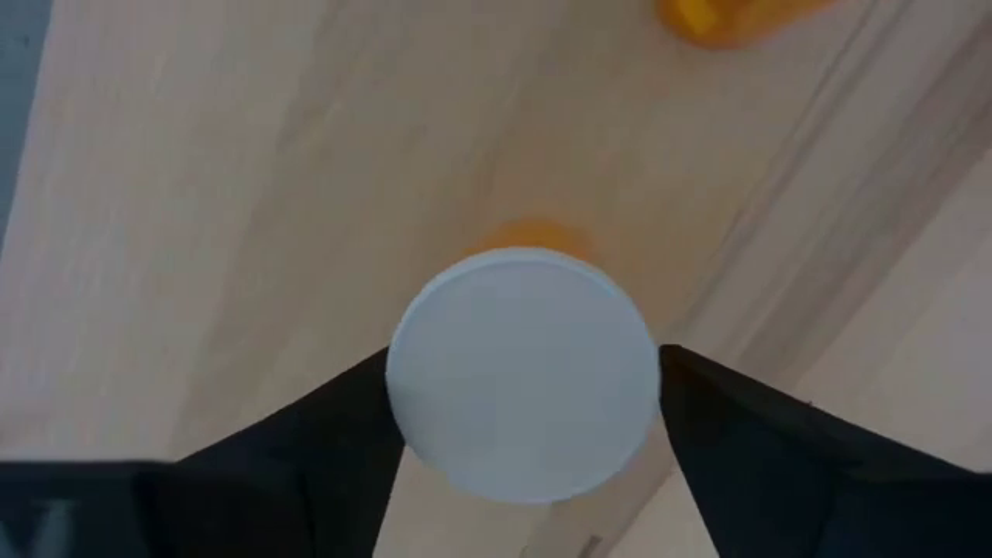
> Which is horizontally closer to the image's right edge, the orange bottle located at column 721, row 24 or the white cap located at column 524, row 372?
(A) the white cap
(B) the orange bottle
B
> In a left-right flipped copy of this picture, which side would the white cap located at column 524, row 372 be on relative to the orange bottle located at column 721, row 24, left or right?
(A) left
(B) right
B
